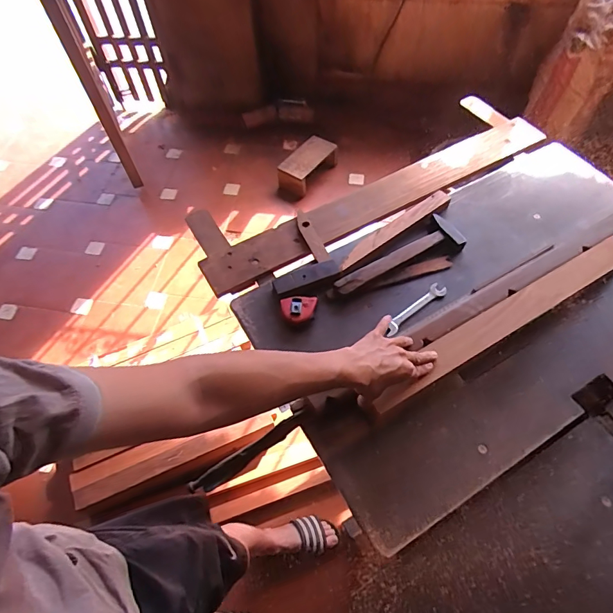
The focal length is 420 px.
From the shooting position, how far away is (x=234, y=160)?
2.078 meters

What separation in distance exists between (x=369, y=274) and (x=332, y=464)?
1.136 ft

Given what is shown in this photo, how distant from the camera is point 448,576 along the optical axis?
54.5cm

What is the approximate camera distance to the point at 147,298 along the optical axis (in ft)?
5.655

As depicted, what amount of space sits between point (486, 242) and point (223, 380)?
2.185 ft

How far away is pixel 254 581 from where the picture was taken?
47.32 inches

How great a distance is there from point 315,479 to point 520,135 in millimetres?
1122

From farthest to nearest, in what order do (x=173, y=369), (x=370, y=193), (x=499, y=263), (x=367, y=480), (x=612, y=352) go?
(x=370, y=193), (x=499, y=263), (x=612, y=352), (x=367, y=480), (x=173, y=369)

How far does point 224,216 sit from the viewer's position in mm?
1908

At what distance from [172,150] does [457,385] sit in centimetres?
187.7

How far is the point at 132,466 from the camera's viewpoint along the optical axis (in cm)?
123.5

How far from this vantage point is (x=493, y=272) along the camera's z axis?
81.9cm

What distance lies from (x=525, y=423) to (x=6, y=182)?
2.400 metres

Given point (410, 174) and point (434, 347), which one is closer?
point (434, 347)

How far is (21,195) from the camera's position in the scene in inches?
76.38

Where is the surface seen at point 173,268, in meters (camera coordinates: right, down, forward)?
(-0.565, -0.162, 1.767)

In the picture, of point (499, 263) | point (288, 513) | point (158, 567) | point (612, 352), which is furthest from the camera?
point (288, 513)

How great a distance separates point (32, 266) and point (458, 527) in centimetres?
187.2

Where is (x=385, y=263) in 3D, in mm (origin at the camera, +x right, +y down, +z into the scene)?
(151, -82, 798)

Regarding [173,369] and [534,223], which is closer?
[173,369]

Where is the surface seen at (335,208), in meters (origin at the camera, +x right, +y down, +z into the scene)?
(0.062, -0.211, 0.900)

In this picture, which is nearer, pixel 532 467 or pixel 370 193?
pixel 532 467

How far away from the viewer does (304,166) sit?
1912 millimetres
